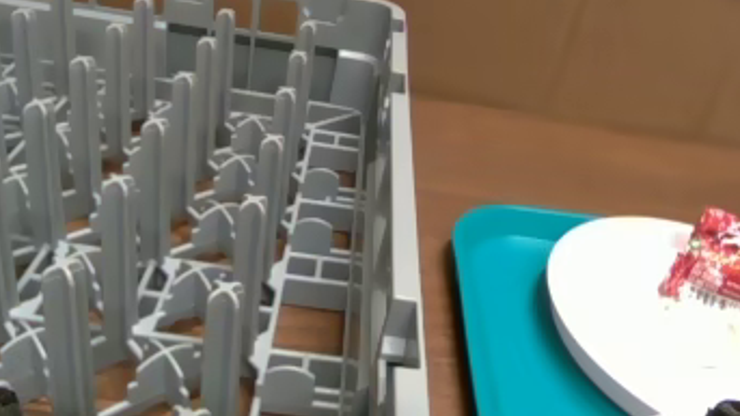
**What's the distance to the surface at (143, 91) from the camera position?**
18.3in

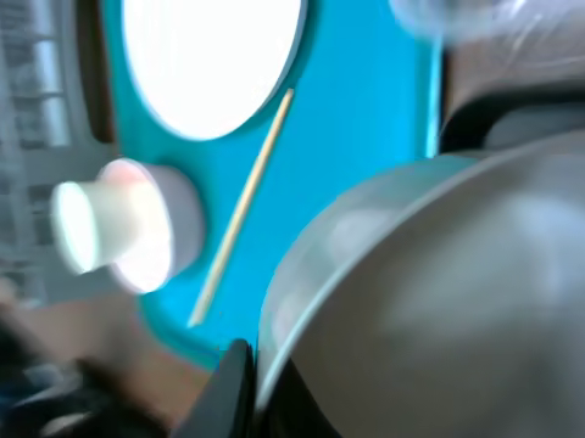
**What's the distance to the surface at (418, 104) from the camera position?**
8.6in

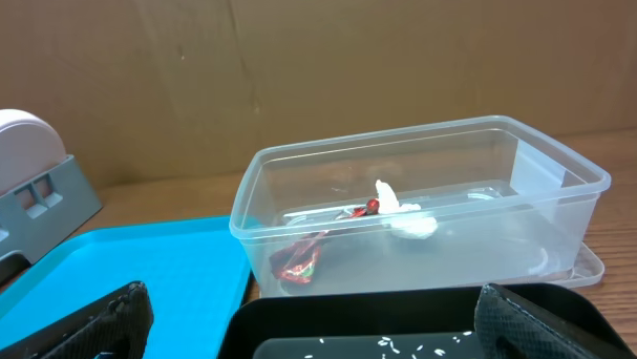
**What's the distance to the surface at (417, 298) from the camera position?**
10.7in

